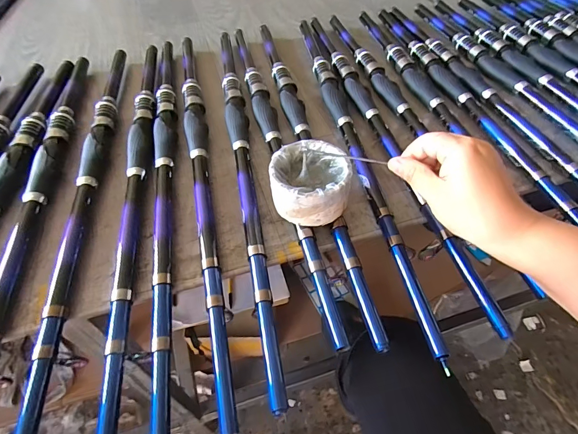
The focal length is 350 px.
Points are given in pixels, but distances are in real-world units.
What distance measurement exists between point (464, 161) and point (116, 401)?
1.071 ft

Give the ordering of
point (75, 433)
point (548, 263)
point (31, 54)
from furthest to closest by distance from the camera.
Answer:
point (75, 433) → point (31, 54) → point (548, 263)

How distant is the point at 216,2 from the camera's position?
819mm

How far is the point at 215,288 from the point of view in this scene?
333 millimetres

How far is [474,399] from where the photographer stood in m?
0.96

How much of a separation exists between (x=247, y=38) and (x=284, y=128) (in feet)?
0.99

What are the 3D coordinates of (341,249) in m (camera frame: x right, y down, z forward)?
(0.053, 0.033, 0.357)

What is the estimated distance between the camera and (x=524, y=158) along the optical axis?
430mm

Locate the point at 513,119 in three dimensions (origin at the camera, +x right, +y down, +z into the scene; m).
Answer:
(0.312, -0.136, 0.488)

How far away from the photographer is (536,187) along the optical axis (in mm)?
413

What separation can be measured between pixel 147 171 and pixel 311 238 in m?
0.23

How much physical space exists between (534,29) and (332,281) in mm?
754

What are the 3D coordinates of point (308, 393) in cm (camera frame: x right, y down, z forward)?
(5.5, 49.0, 98.0)

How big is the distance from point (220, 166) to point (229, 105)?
0.10 m

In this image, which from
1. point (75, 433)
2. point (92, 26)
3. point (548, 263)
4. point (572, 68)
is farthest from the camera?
point (75, 433)

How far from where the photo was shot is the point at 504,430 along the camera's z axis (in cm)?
92.1

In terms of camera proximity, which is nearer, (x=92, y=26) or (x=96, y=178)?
(x=96, y=178)

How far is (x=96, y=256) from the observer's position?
1.244 feet

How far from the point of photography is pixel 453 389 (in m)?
0.42

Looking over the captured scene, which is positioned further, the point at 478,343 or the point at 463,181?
the point at 478,343

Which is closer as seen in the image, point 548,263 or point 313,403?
point 548,263

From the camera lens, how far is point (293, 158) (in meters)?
0.38

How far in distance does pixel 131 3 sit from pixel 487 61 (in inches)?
31.43
